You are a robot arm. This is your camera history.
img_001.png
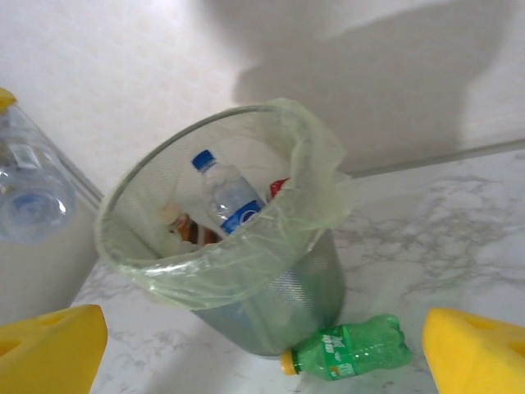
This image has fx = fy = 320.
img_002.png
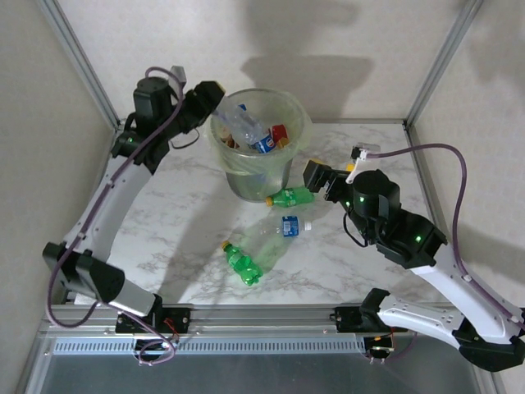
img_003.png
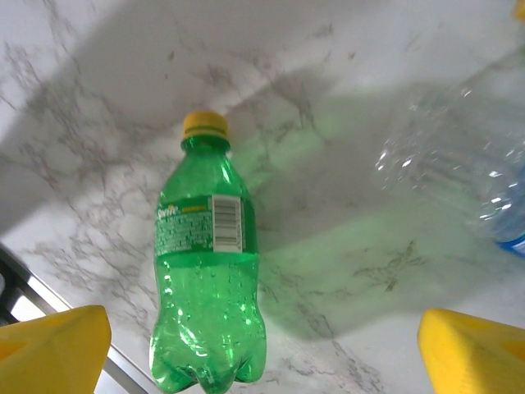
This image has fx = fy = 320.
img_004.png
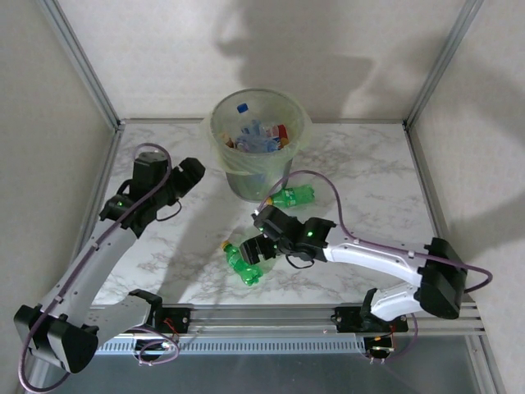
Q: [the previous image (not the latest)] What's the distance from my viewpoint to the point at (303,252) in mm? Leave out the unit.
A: 211
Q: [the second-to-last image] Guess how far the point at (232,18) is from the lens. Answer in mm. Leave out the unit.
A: 238
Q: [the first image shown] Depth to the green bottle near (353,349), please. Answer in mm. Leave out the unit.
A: 387
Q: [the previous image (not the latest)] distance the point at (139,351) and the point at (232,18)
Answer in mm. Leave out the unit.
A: 255
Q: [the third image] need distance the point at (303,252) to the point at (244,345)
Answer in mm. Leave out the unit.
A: 71
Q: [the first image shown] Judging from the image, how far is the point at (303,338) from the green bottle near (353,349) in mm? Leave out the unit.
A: 70
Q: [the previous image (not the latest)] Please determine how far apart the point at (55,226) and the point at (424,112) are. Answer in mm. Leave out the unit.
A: 289
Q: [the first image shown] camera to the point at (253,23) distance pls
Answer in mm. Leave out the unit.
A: 523
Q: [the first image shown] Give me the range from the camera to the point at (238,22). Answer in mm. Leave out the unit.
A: 525
